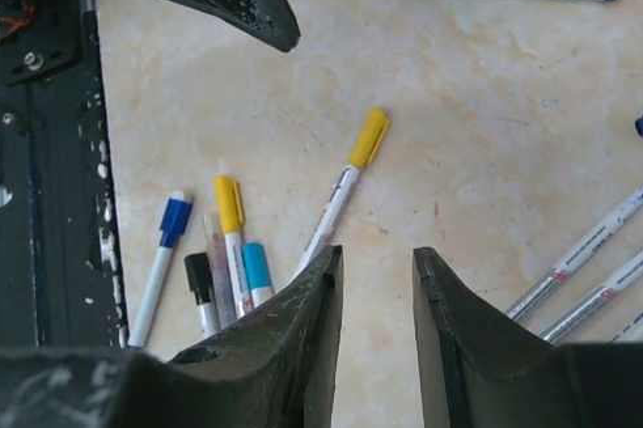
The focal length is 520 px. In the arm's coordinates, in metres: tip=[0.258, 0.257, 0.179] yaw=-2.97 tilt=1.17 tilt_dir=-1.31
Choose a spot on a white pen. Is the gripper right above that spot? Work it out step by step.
White pen: pixel (609, 225)
Spot straight below the gripper: (436, 299)
Gap right in the picture ≈ 0.099 m
Gap up in the picture ≈ 0.039 m
Picture right, in the arm's axes = (cos(yaw), sin(yaw)) = (cos(-2.97), sin(-2.97)) = (-0.985, -0.171)
Picture up, in the arm's axes = (-sin(yaw), cos(yaw)) = (0.171, -0.985)
Move = gap right * picture right + gap up * picture up = 0.099 * (-0.985, -0.171) + 0.039 * (0.171, -0.985) = (-0.091, -0.055) m
Goal = tip + move = (0.258, 0.257) + (-0.091, -0.055) = (0.167, 0.202) m
Distance to move = sqrt((-0.091)^2 + (-0.055)^2) = 0.106 m
Lined up (within 0.02 m)? 0.106 >= 0.02, so no
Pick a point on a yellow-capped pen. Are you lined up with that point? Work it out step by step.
Yellow-capped pen: pixel (376, 123)
Spot straight below the gripper: (436, 299)
Gap right in the picture ≈ -0.036 m
Gap up in the picture ≈ 0.111 m
Picture right, in the arm's axes = (cos(yaw), sin(yaw)) = (cos(-2.97), sin(-2.97)) = (-0.985, -0.171)
Picture up, in the arm's axes = (-sin(yaw), cos(yaw)) = (0.171, -0.985)
Move = gap right * picture right + gap up * picture up = -0.036 * (-0.985, -0.171) + 0.111 * (0.171, -0.985) = (0.054, -0.103) m
Goal = tip + move = (0.258, 0.257) + (0.054, -0.103) = (0.312, 0.154) m
Distance to move = sqrt(0.054^2 + (-0.103)^2) = 0.116 m
Lined up (within 0.02 m)? 0.116 >= 0.02, so no
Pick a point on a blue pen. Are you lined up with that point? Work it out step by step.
Blue pen: pixel (178, 206)
Spot straight below the gripper: (436, 299)
Gap right in the picture ≈ -0.174 m
Gap up in the picture ≈ 0.063 m
Picture right, in the arm's axes = (cos(yaw), sin(yaw)) = (cos(-2.97), sin(-2.97)) = (-0.985, -0.171)
Picture up, in the arm's axes = (-sin(yaw), cos(yaw)) = (0.171, -0.985)
Move = gap right * picture right + gap up * picture up = -0.174 * (-0.985, -0.171) + 0.063 * (0.171, -0.985) = (0.182, -0.032) m
Goal = tip + move = (0.258, 0.257) + (0.182, -0.032) = (0.440, 0.225) m
Distance to move = sqrt(0.182^2 + (-0.032)^2) = 0.185 m
Lined up (within 0.02 m)? 0.185 >= 0.02, so no
